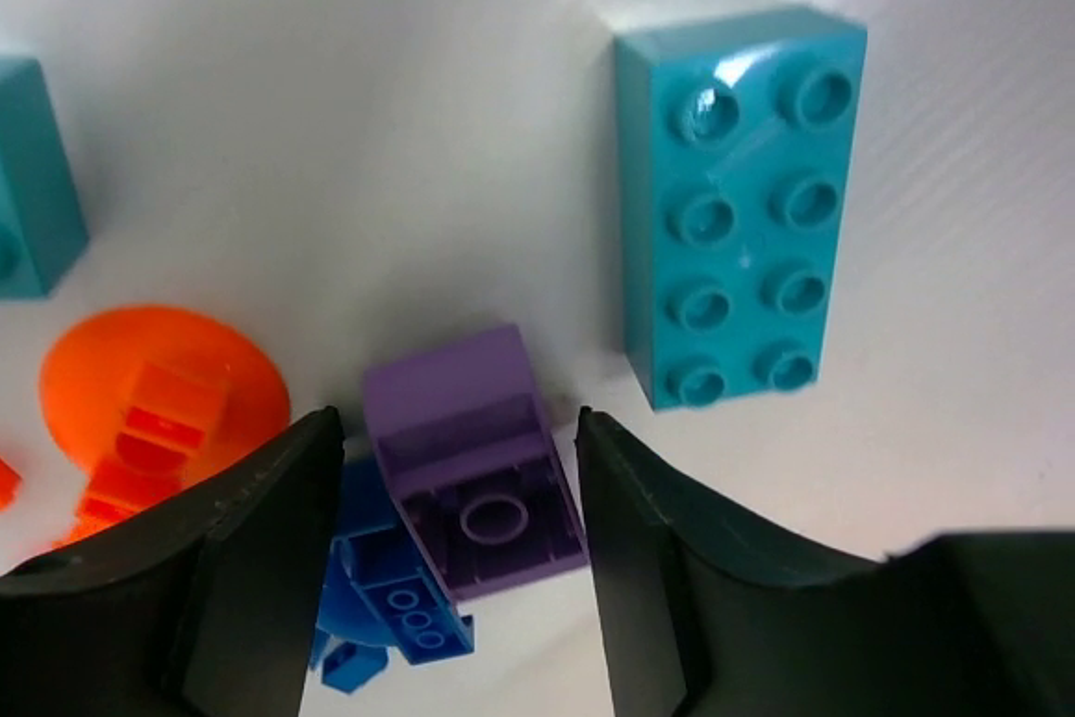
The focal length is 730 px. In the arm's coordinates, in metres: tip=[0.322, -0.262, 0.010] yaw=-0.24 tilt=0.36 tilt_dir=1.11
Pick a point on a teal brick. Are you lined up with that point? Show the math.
Teal brick: pixel (734, 106)
Where the gripper would land: (456, 424)
Error right in the picture: about 0.040 m
Error up in the picture: about 0.067 m
Picture right, in the arm's axes = (cos(yaw), sin(yaw)) = (cos(-0.24), sin(-0.24)) = (0.971, -0.238)
Picture up, in the arm's axes = (-sin(yaw), cos(yaw)) = (0.238, 0.971)
Move = error right * picture right + error up * picture up = 0.040 * (0.971, -0.238) + 0.067 * (0.238, 0.971) = (0.055, 0.056) m
New position = tip + move = (0.322, -0.262) + (0.055, 0.056) = (0.377, -0.206) m
Distance to move = sqrt(0.055^2 + 0.056^2) = 0.078 m
Lined up (within 0.02 m)? 0.078 >= 0.02, so no
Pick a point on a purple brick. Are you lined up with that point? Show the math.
Purple brick: pixel (458, 430)
Where the gripper would land: (456, 424)
Error right in the picture: about 0.000 m
Error up in the picture: about 0.012 m
Picture right, in the arm's axes = (cos(yaw), sin(yaw)) = (cos(-0.24), sin(-0.24)) = (0.971, -0.238)
Picture up, in the arm's axes = (-sin(yaw), cos(yaw)) = (0.238, 0.971)
Move = error right * picture right + error up * picture up = 0.000 * (0.971, -0.238) + 0.012 * (0.238, 0.971) = (0.003, 0.012) m
New position = tip + move = (0.322, -0.262) + (0.003, 0.012) = (0.325, -0.250) m
Distance to move = sqrt(0.003^2 + 0.012^2) = 0.012 m
Lined up (within 0.02 m)? 0.012 < 0.02, so yes
